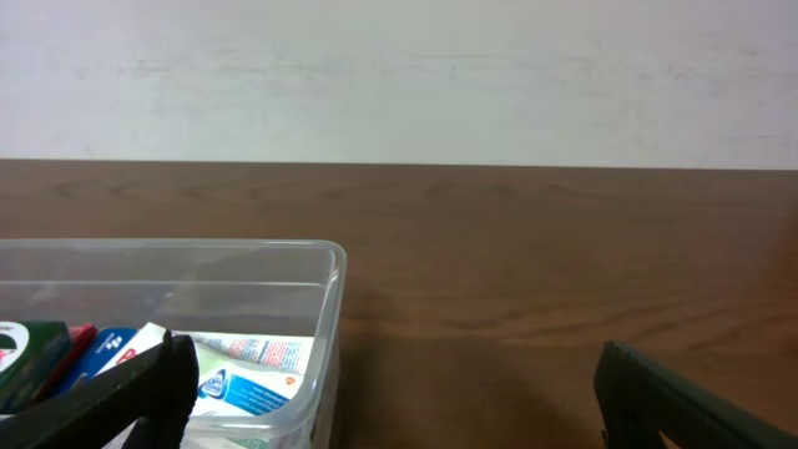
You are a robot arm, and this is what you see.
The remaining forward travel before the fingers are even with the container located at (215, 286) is 7in.
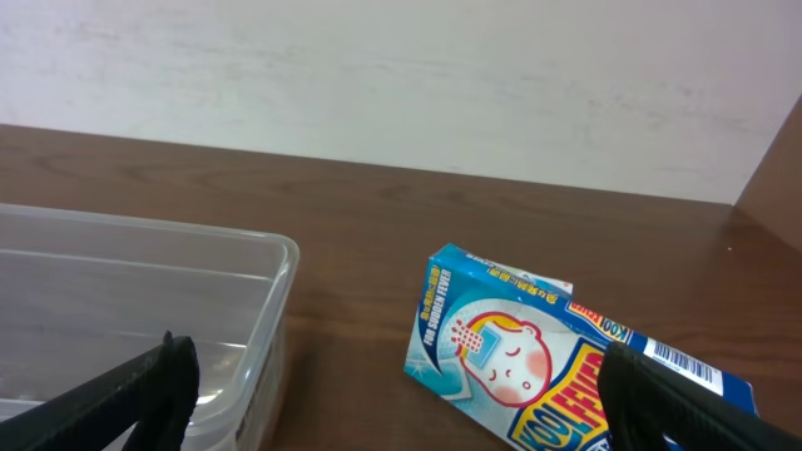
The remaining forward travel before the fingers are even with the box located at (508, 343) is 4in.
